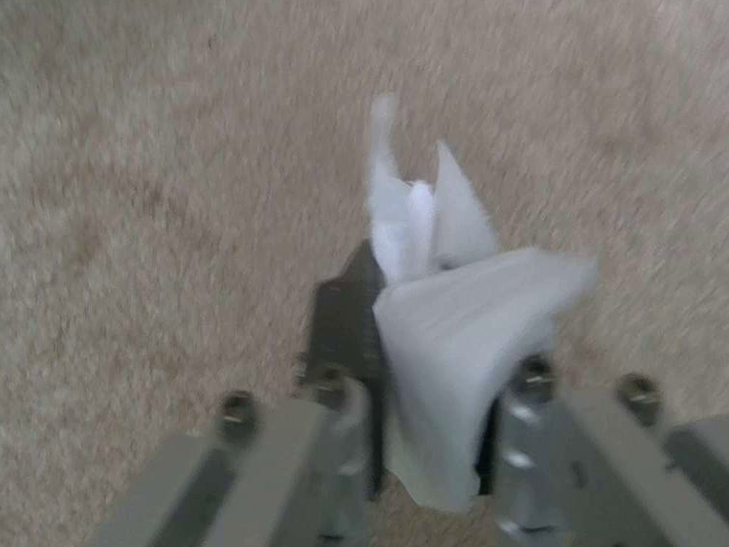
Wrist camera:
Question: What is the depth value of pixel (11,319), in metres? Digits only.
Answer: 0.171

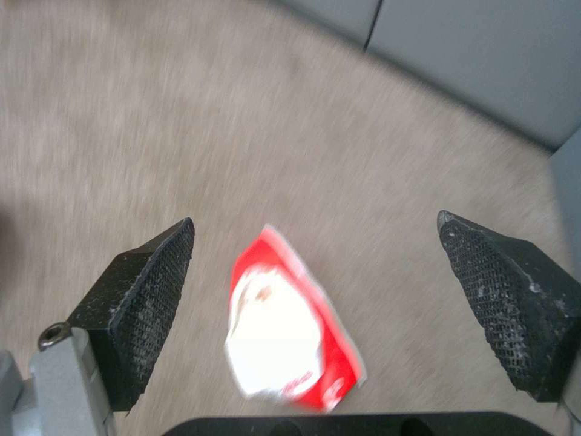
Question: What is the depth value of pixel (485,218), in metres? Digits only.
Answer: 0.473

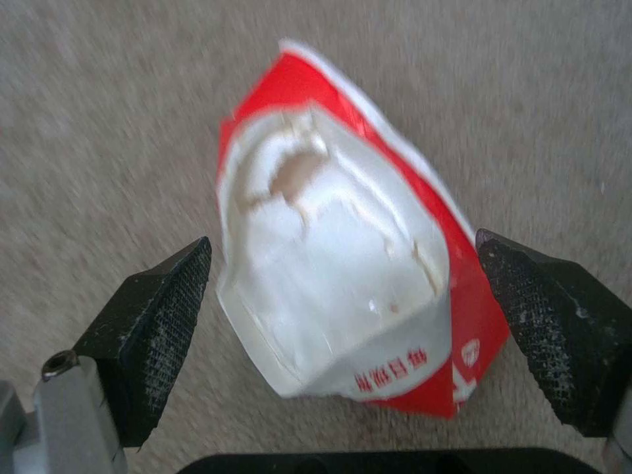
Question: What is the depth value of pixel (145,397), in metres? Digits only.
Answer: 0.081

